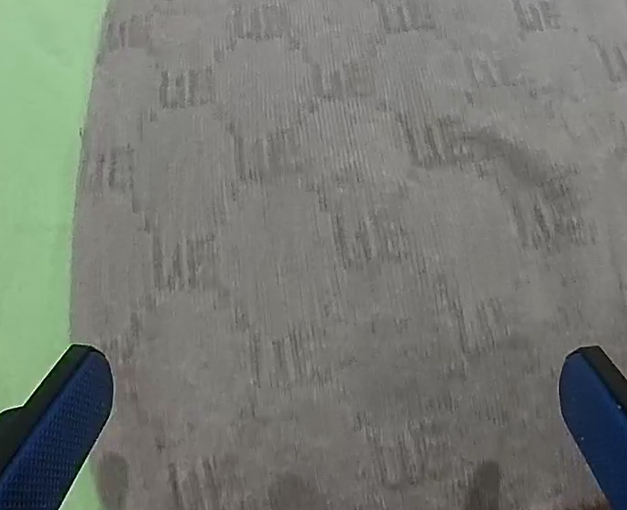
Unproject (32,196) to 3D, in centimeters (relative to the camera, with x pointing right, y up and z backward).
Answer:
(-12.5, 2.3, -22.4)

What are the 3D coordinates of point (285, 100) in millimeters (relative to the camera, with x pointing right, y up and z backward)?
(-12, 63, -222)

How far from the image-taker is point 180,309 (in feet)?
0.61

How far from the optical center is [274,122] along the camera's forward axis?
0.22 m

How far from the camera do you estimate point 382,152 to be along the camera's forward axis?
20.8 centimetres

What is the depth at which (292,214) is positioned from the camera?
0.20m

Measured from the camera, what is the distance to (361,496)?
6.39 inches

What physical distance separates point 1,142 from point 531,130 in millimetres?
244

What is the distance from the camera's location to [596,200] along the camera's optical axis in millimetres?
195

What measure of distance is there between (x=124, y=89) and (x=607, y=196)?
21.1cm

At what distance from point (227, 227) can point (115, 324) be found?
2.10 inches

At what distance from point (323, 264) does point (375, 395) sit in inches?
1.89

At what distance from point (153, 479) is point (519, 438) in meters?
0.12

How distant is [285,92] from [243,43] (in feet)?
0.12

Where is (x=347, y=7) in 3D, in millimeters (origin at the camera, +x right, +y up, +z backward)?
(16, 117, -245)

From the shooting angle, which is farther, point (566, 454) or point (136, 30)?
point (136, 30)

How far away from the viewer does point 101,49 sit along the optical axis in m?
0.24

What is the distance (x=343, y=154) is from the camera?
20.9 centimetres

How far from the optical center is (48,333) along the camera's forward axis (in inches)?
7.89

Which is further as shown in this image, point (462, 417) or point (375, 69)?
point (375, 69)

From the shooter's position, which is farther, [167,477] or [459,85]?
[459,85]
